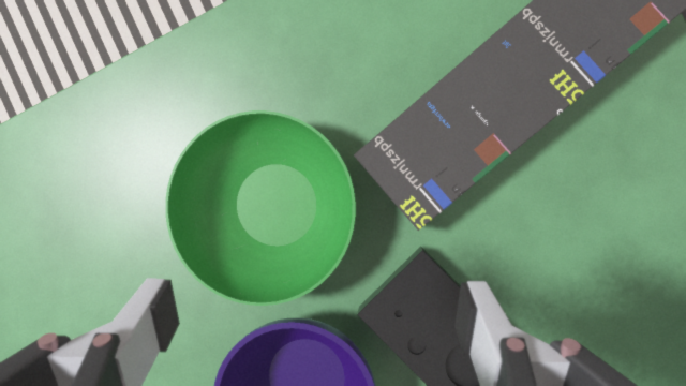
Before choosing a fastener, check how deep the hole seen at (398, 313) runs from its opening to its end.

0.4 centimeters

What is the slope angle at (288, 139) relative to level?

48 degrees

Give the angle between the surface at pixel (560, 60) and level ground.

0 degrees

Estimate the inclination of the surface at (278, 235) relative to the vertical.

90 degrees

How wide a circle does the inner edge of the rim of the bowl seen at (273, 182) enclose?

13.5 centimeters

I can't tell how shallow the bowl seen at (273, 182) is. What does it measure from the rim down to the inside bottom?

5.0 centimeters

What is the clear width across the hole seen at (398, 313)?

0.6 centimeters

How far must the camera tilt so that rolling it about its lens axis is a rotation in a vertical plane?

84 degrees

